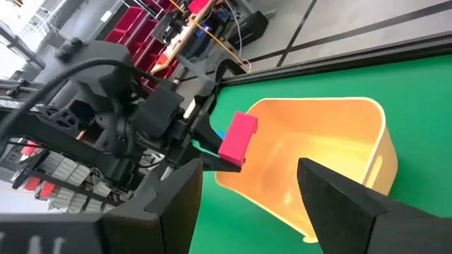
Measured at the fingertips, my distance to the red block seen at (x=244, y=124) is 18.3 centimetres.
